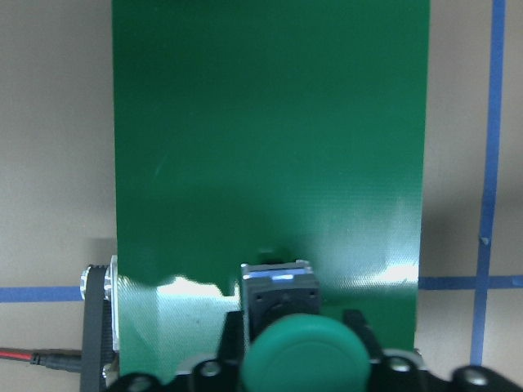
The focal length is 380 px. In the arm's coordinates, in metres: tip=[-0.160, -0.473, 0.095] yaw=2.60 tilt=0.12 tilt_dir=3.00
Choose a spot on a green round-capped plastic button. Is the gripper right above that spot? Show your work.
Green round-capped plastic button: pixel (307, 353)
Spot straight below the gripper: (282, 309)
Error right in the image ≈ -0.003 m
Error up in the image ≈ 0.013 m (measured parallel to the ground, though from here the point appears below the landing spot)
Image right, in the arm's axes = (cos(yaw), sin(yaw)) = (cos(2.60), sin(2.60)) = (-0.857, 0.516)
Image up, in the arm's axes = (-sin(yaw), cos(yaw)) = (-0.516, -0.857)
Move = error right · image right + error up · image up = -0.003 · (-0.857, 0.516) + 0.013 · (-0.516, -0.857) = (-0.004, -0.013) m
Target = tip + move = (-0.160, -0.473) + (-0.004, -0.013) = (-0.164, -0.486) m
Distance to move = √((-0.004)² + (-0.013)²) = 0.014 m
Lined up (within 0.02 m)? 0.014 < 0.02, so yes
